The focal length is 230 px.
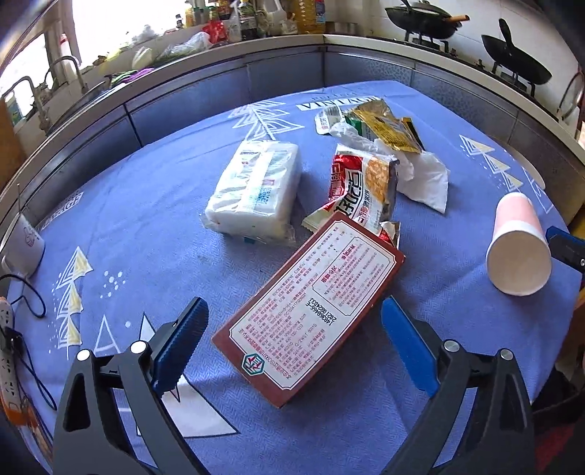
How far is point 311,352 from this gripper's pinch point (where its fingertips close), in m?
0.03

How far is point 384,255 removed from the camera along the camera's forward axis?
0.13 meters

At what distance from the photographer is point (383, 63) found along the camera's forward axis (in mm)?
557

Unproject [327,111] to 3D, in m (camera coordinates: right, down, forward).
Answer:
(0.048, -0.190, 0.292)

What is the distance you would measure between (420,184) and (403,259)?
0.11m

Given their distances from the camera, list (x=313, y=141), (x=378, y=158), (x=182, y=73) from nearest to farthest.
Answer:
(x=378, y=158), (x=313, y=141), (x=182, y=73)

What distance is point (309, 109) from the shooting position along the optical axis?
32.7cm

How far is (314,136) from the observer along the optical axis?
0.885ft

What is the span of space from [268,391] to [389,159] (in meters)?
0.17

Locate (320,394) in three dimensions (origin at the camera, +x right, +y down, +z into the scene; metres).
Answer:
(0.016, 0.096, 0.116)

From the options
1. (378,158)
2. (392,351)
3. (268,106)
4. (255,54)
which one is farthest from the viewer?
(255,54)

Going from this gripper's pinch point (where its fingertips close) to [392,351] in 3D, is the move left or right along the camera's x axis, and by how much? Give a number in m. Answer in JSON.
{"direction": "right", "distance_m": 0.066}

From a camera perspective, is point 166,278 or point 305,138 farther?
point 305,138

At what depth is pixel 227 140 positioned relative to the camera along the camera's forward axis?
28.3cm

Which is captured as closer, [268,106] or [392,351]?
[392,351]

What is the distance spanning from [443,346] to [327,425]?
9.1 cm

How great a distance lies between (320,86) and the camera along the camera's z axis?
0.79 metres

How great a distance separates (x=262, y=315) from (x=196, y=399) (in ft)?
0.27

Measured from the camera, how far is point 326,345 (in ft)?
0.36

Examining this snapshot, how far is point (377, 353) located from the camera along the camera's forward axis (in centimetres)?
12.8

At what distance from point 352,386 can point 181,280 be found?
150mm

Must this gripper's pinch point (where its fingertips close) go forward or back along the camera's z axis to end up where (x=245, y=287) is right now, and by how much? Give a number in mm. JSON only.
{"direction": "forward", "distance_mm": 29}

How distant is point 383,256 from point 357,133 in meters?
0.14

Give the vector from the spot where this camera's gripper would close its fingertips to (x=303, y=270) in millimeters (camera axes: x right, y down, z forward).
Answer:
(6, -16, 4)

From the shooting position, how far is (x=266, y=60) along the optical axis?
0.56 metres

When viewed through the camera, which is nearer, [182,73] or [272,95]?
[182,73]

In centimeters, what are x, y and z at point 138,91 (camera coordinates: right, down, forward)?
(-38.1, -36.4, 35.9)
